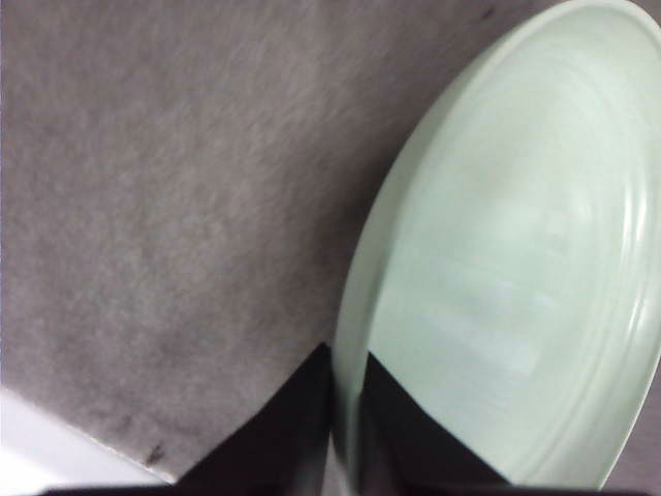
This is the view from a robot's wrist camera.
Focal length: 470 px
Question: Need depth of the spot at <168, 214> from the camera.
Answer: ~18.2 cm.

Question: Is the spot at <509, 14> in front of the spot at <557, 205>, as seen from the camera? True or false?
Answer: False.

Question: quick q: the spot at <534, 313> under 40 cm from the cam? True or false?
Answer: True.

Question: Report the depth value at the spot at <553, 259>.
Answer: ~17.9 cm.

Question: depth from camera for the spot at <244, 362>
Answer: ~19.1 cm.

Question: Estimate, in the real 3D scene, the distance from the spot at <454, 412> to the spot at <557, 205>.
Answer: ~8.3 cm.

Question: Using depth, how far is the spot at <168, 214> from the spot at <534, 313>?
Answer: ~14.6 cm.

